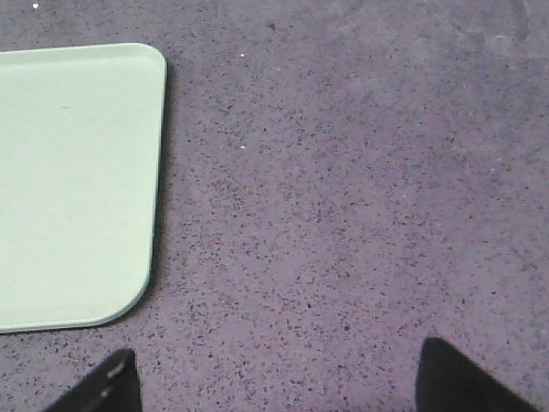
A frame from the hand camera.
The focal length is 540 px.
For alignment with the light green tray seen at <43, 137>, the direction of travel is left.
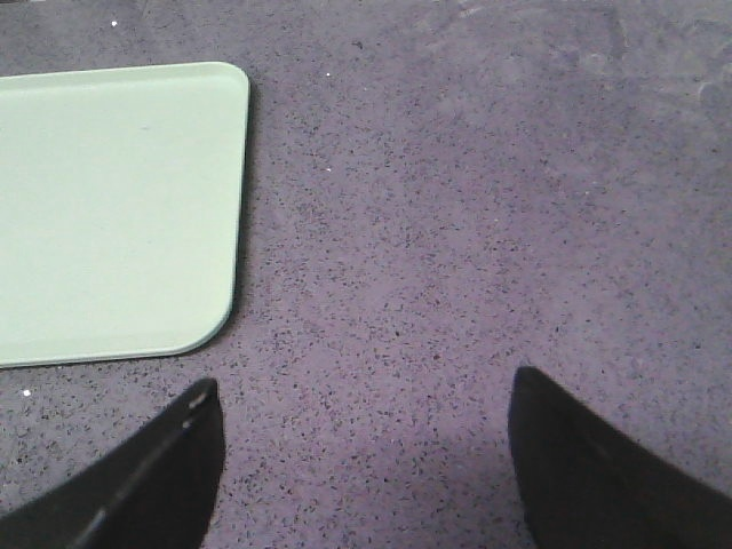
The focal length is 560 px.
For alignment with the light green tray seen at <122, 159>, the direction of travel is left.
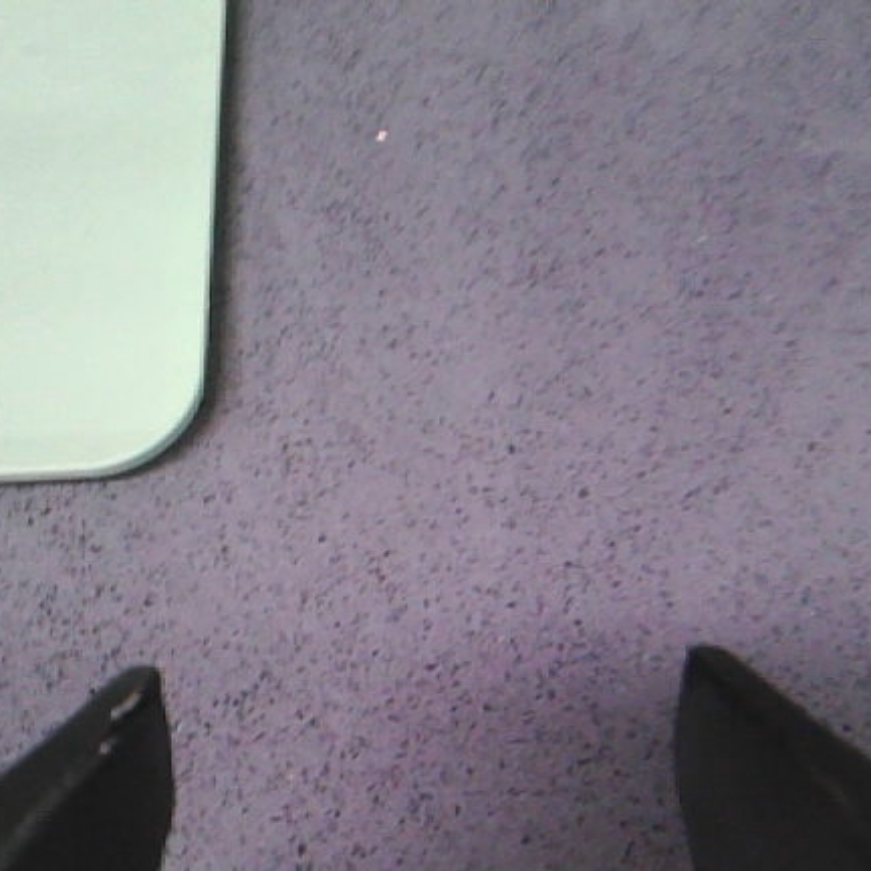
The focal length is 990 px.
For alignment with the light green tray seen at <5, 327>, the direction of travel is left.
